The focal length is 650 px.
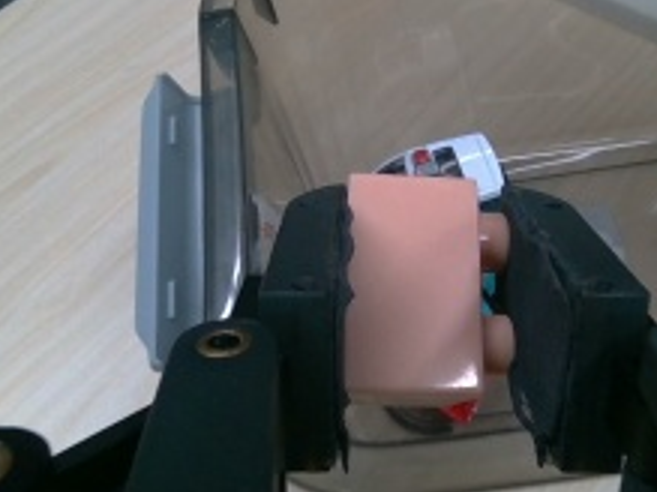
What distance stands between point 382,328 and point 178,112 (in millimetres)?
124

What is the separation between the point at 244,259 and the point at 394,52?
0.130 m

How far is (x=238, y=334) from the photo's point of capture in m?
0.075

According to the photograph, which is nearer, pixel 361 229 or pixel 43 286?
pixel 361 229

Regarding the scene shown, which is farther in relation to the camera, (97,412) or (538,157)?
(538,157)

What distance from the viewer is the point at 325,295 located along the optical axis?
78mm

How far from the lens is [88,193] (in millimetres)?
317

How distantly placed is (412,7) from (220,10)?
0.248 feet

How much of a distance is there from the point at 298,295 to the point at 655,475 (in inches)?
1.78

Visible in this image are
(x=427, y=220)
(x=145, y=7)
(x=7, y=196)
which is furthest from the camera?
(x=145, y=7)

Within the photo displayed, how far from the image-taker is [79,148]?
1.081 ft

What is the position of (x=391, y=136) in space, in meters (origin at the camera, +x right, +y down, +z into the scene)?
(0.029, -0.050, 0.294)

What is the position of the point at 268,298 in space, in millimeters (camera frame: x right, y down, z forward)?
(-7, 6, 79)

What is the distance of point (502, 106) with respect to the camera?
1.007 ft

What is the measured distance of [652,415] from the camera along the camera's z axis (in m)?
0.071

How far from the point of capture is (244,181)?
0.161m

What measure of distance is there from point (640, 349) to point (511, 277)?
1.19 inches

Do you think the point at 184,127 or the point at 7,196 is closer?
the point at 184,127

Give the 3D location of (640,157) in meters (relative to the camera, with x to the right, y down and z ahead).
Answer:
(0.141, -0.040, 0.284)

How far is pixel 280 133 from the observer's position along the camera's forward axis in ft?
0.708

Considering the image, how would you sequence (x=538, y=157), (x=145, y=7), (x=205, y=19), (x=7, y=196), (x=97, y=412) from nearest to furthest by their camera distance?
(x=205, y=19) → (x=97, y=412) → (x=538, y=157) → (x=7, y=196) → (x=145, y=7)

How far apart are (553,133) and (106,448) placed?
0.271 metres

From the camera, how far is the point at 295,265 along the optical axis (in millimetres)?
85
